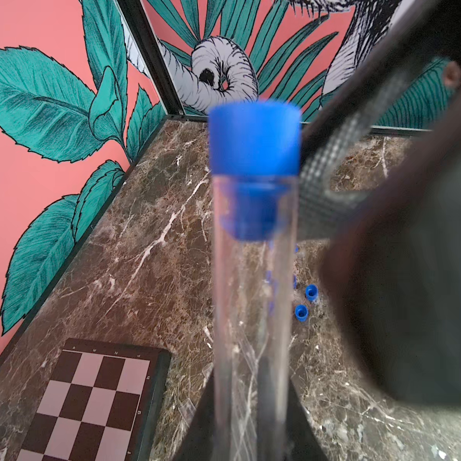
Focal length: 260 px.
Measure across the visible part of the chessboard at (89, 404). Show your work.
True span ~ 14.6 cm
Edges: (41, 399), (158, 412)
Span in the image = sqrt((158 - 41)**2 + (412 - 399)**2) = 118 px
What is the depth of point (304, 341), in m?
0.317
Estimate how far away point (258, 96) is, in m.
0.587
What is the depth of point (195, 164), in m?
0.523
